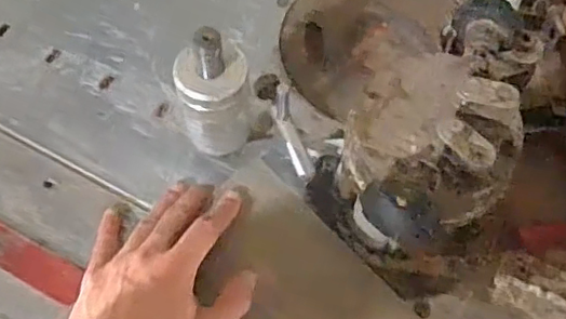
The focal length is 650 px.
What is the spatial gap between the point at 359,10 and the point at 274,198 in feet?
0.71

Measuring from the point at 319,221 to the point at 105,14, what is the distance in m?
0.30

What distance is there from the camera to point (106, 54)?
612mm

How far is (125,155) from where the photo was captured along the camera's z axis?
0.56 m

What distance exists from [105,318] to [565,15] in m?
0.46

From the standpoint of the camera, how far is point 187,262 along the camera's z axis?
18.20 inches

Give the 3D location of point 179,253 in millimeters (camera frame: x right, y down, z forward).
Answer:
(-72, 66, 465)

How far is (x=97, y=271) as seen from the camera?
1.565 feet

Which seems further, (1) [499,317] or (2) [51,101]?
(2) [51,101]

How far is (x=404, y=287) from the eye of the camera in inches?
20.32

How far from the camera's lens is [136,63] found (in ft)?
1.99

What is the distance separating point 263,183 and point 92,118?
16.4 cm

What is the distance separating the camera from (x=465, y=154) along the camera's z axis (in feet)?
1.29

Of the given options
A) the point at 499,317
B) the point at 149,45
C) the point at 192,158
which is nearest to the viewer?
the point at 499,317

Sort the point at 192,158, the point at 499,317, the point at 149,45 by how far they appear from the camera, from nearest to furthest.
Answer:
the point at 499,317, the point at 192,158, the point at 149,45

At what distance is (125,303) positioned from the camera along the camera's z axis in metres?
0.45

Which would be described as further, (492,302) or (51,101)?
(51,101)

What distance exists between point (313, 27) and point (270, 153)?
14.1 cm

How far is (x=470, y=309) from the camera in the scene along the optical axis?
0.51m

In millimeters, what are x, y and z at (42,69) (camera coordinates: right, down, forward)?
(-220, -83, 604)

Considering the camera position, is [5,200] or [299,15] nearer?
[5,200]

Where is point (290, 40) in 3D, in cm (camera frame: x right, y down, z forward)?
(0.7, -11.4, 61.6)

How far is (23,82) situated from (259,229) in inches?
10.22
